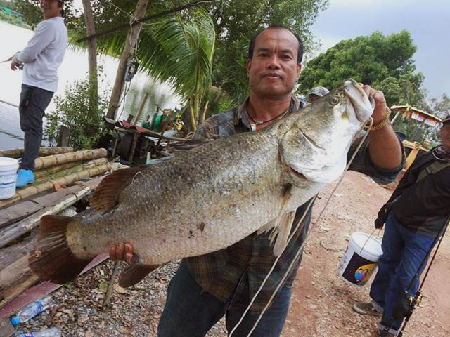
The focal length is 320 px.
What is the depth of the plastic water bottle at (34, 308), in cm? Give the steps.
Endpoints: (11, 323), (51, 297)
Real span ≈ 41.2 cm
Apparent span = √((51 - 11)² + (323 - 297)²) = 48 px
Distance = focal length × real span / apparent span = 320 × 41.2 / 48 = 274.7 cm
